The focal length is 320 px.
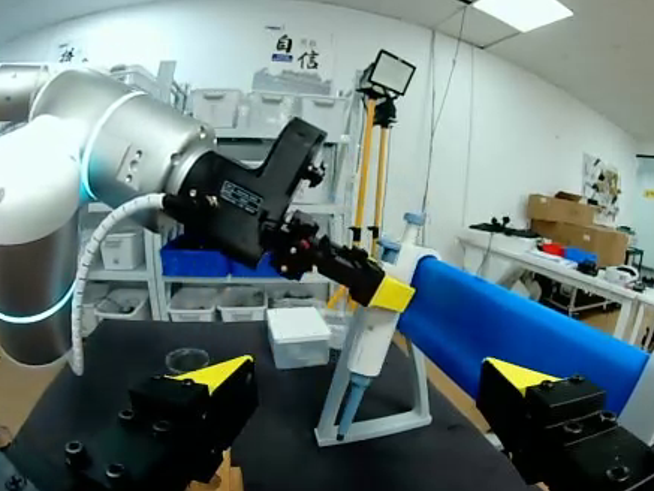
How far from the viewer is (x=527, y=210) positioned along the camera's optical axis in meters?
2.843

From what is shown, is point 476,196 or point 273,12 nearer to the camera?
point 273,12

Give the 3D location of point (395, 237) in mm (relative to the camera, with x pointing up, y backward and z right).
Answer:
(69, -2551, 563)

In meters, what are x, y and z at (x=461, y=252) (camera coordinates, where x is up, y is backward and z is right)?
(-0.059, -2.726, 1.236)

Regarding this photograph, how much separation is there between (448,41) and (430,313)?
9.946 ft

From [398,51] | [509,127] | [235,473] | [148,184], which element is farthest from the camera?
[509,127]

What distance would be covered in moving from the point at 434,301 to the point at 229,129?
1688 millimetres

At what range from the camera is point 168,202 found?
182mm

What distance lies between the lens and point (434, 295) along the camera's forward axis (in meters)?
0.227

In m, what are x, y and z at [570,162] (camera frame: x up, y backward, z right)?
(1.048, -2.891, 2.910)

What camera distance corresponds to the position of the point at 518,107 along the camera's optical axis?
2603 mm

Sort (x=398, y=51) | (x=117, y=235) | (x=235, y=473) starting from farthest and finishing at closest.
(x=398, y=51) > (x=117, y=235) > (x=235, y=473)

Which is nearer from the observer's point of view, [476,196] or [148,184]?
[148,184]

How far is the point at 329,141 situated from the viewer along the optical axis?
1793 millimetres

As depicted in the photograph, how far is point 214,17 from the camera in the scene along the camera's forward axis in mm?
1897

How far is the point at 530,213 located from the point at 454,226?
0.919 meters

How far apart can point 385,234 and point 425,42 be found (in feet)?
5.817

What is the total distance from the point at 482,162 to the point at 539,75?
148.7 centimetres

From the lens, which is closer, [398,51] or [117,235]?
[117,235]

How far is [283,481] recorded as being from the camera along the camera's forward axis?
290 mm

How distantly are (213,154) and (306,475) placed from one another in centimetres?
34.9

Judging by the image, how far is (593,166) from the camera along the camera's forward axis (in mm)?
2971

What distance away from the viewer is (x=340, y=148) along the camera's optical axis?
2106mm
